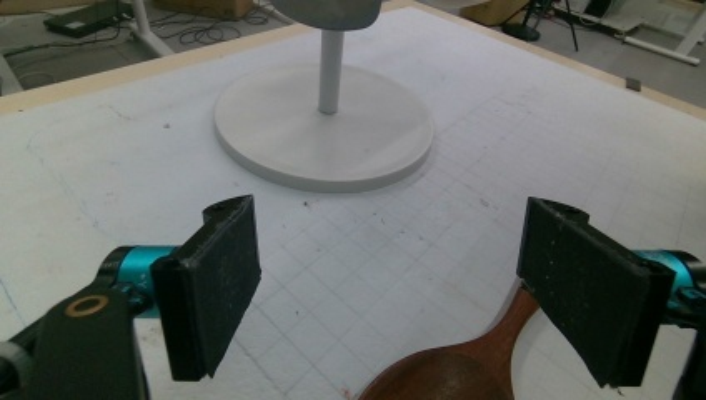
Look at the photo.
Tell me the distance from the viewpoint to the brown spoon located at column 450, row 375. 18.4 centimetres
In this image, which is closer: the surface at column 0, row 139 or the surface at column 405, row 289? The surface at column 405, row 289
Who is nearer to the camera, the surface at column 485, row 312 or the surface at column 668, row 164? The surface at column 485, row 312
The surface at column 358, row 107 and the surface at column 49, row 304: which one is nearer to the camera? The surface at column 49, row 304
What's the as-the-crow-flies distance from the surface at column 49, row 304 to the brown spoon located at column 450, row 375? 21.9 centimetres
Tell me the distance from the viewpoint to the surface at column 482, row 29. 63.6 centimetres
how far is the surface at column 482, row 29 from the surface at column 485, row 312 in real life 57.2 centimetres
